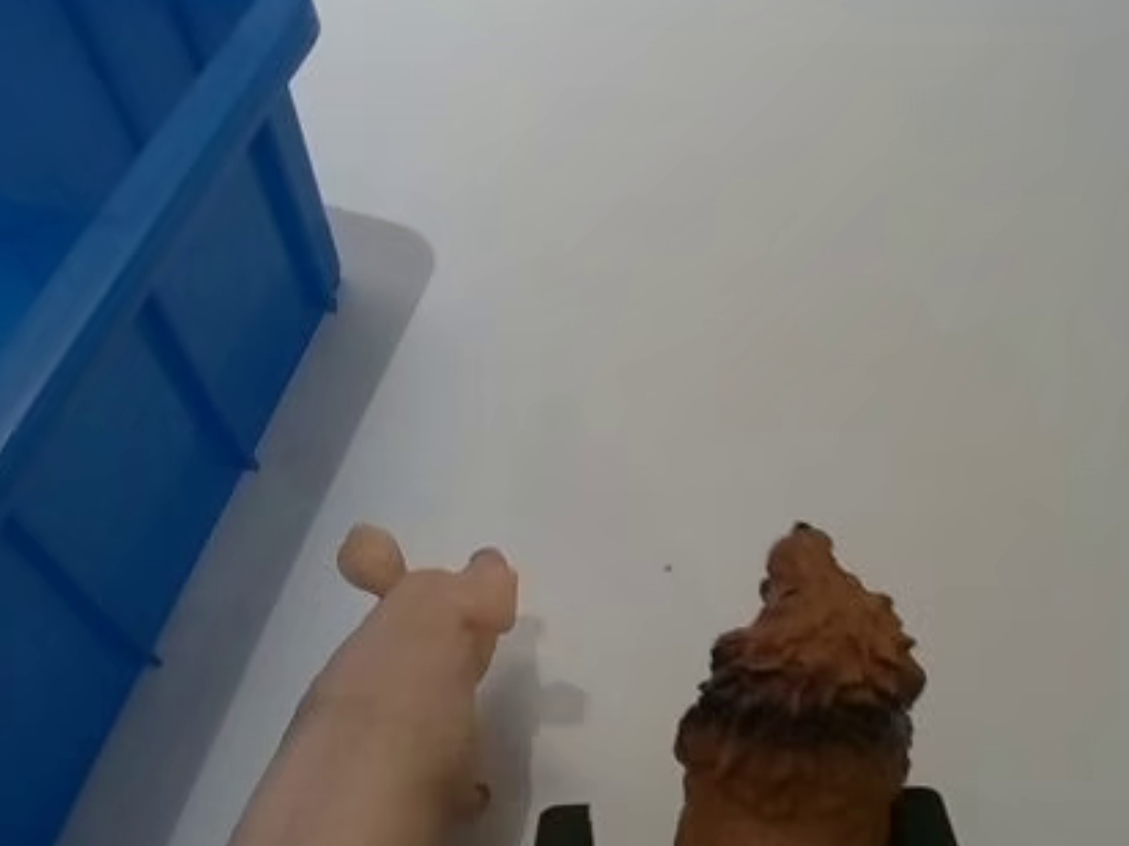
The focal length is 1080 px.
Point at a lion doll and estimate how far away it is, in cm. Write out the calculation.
Pixel: (785, 781)
Edge pixels: (684, 787), (885, 841)
Size in the image = √((885 − 684)² + (841 − 787)²) = 208 px
True size ≈ 3.0 cm
Distance = focal length × true size ÷ size in the image = 1080 × 3.0 ÷ 208 = 15.6 cm
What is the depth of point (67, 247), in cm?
25.7
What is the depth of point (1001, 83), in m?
0.312
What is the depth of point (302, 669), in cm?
21.2
